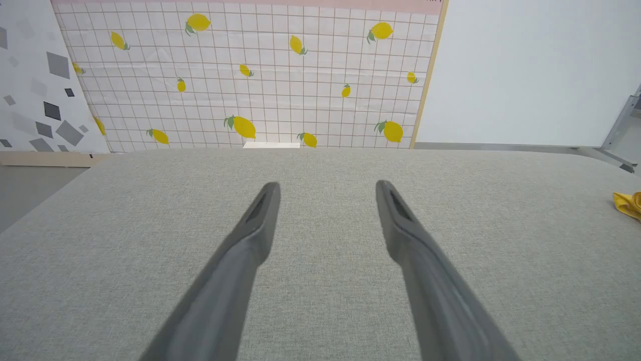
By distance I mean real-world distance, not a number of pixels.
Input: The spot at pixel (157,100) and the spot at pixel (550,174): distance?
Output: 1.147 meters.
Input: The spot at pixel (130,87) and the spot at pixel (323,144): distance?
Output: 0.741 meters.
Input: The spot at pixel (410,51) and the spot at pixel (332,115): distance?
Output: 0.345 meters.
Input: For this image, is the spot at pixel (157,100) less than 2 meters away from the camera? (yes/no)
Output: Yes.
Input: what depth is the spot at pixel (410,51) at
Output: 0.830 meters.
Input: Are the camera and the spot at pixel (130,87) separated by more than 0.66 meters? (yes/no)
Output: Yes.
Input: Which is closest to the camera between the spot at pixel (550,174) and the spot at pixel (323,144)?
Output: The spot at pixel (550,174).
